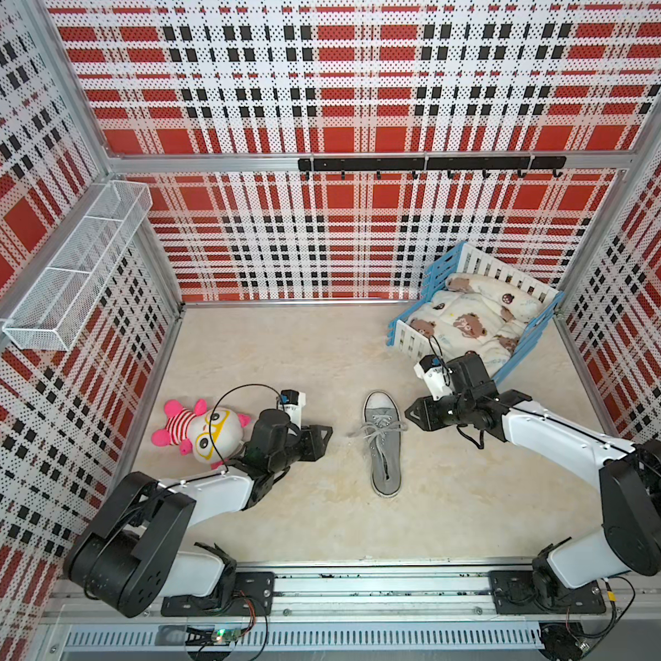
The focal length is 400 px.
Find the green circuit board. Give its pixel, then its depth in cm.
(194, 635), 73.6 cm
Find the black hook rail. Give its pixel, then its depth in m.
(342, 163), 0.893 m
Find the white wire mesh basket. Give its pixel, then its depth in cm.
(50, 315), 69.8 cm
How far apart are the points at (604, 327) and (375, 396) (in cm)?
63.5
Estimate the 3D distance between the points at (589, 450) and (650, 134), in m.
0.757
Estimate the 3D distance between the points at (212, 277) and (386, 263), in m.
0.534
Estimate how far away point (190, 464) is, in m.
0.903
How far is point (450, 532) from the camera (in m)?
0.824
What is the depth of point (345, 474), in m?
0.901
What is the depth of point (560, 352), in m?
1.125
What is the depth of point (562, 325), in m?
1.238
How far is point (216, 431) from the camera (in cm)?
88.4
